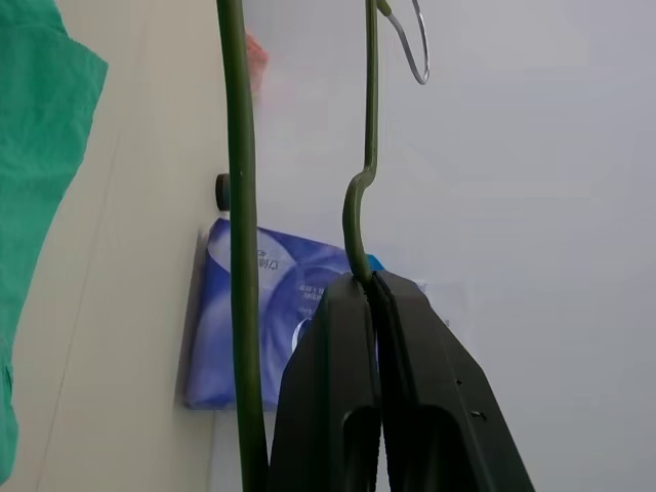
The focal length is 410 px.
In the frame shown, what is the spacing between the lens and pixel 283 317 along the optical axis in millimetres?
526

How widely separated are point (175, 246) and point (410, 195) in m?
0.458

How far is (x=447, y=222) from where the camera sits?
2.430 feet

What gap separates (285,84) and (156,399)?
66.7 cm

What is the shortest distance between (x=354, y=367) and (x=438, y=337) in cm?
1.7

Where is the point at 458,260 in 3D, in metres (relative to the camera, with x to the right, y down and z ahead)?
(0.238, 0.026, 0.718)

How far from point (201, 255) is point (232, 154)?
501mm

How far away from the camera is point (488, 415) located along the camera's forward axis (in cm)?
6.0

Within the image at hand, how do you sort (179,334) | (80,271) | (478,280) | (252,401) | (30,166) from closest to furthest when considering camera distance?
(252,401)
(30,166)
(80,271)
(179,334)
(478,280)

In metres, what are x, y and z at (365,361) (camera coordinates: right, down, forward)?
(0.007, 0.019, 0.065)

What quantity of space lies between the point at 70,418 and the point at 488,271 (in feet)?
2.115

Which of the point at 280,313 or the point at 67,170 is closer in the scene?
the point at 67,170

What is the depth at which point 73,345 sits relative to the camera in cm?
26.7

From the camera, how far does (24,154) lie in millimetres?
194

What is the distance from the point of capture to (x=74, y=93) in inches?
8.38

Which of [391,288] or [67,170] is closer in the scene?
[391,288]

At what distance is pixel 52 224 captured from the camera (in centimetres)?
24.0

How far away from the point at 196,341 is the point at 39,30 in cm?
35.4

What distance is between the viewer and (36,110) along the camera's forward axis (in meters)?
0.194

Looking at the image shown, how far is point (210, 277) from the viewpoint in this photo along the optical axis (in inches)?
19.87

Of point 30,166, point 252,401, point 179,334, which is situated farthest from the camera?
point 179,334

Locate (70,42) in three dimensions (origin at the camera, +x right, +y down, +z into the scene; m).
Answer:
(-0.129, -0.103, 0.201)

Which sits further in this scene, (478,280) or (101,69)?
(478,280)
